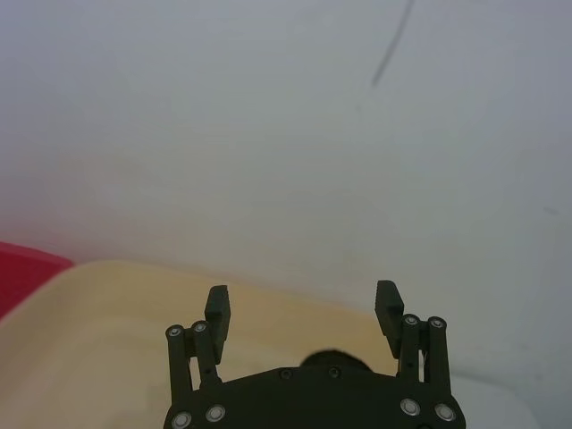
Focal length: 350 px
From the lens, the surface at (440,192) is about 15 inches away.
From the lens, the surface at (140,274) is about 15 inches away.
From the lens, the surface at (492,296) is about 16 inches away.
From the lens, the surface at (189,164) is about 15 inches away.
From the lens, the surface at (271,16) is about 12 inches away.
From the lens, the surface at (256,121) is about 14 inches away.
